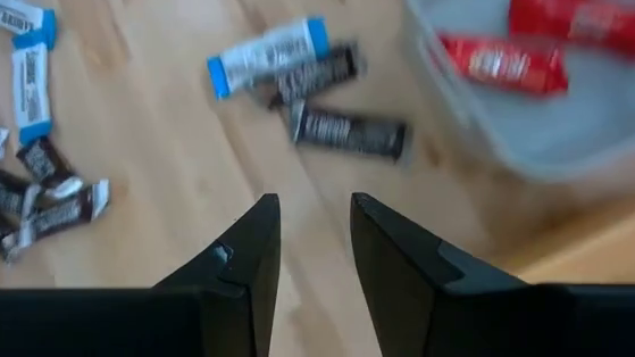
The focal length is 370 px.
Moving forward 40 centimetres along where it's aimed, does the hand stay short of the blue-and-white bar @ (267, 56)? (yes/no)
No.
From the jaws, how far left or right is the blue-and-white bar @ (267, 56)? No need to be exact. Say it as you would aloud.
Left three centimetres.
